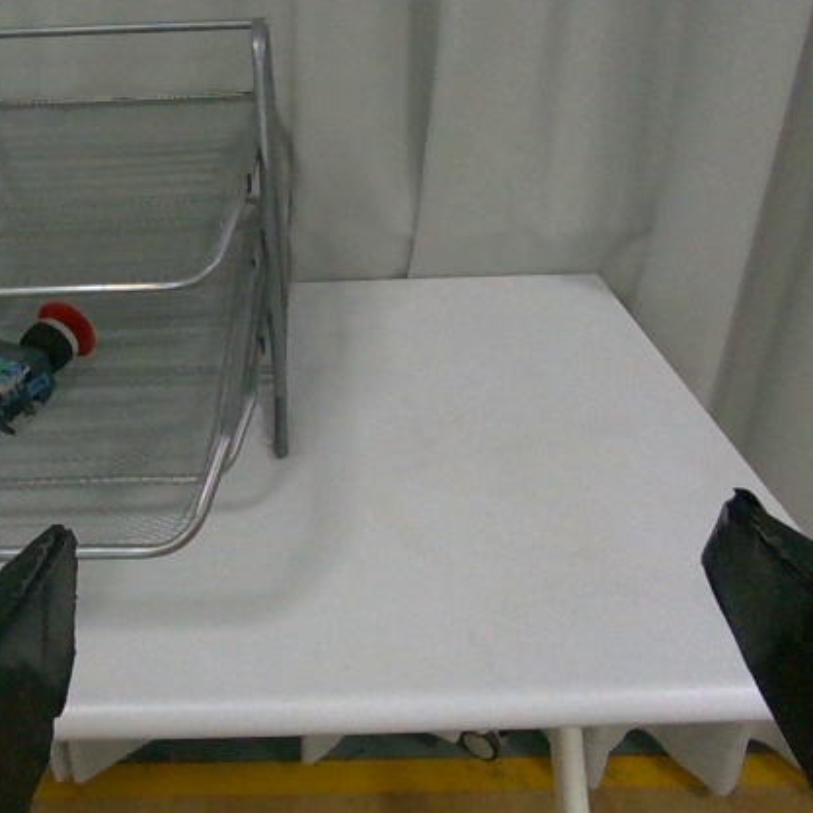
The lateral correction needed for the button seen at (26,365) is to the left.
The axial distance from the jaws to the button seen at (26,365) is 0.285 meters.
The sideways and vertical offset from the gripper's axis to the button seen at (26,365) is 0.157 meters left and 0.146 meters down.
